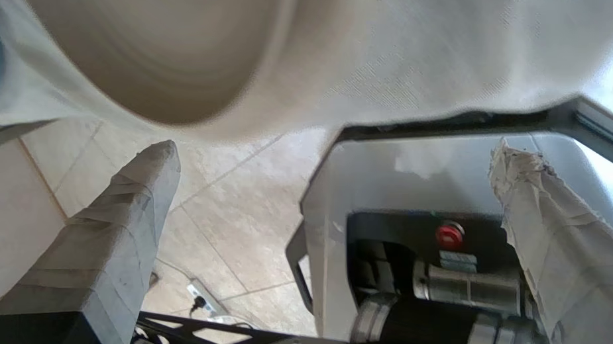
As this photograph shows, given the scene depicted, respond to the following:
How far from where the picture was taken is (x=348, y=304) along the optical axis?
0.614m

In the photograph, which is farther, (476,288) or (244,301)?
(244,301)

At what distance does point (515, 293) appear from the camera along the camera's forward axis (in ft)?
1.588

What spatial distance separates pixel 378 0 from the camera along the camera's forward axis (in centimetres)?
13.6

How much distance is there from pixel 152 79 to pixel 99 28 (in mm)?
36

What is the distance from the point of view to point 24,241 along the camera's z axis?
152.5cm

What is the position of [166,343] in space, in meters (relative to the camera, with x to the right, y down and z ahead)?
(-0.172, 0.211, 0.518)

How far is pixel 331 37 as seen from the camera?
5.80 inches

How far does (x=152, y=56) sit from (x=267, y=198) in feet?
2.624

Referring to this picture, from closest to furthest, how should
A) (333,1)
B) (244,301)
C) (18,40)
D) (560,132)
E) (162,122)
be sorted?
(333,1)
(162,122)
(18,40)
(560,132)
(244,301)

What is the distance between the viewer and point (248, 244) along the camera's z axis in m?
1.107

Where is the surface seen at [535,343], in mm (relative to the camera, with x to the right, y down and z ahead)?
(208, 156, 385)

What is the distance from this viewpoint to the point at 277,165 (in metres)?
0.928

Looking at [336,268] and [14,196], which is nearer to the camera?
[336,268]

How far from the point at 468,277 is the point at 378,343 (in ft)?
0.482

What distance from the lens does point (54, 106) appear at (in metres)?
0.334

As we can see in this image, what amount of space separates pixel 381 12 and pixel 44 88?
0.287m

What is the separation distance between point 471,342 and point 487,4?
0.347 m

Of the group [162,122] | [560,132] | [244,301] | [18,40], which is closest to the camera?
[162,122]

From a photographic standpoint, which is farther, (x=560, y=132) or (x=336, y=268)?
(x=336, y=268)

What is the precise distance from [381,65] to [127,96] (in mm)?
142

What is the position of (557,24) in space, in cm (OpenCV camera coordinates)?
(8.4, -5.0, 14.3)

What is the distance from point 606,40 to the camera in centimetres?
14.6
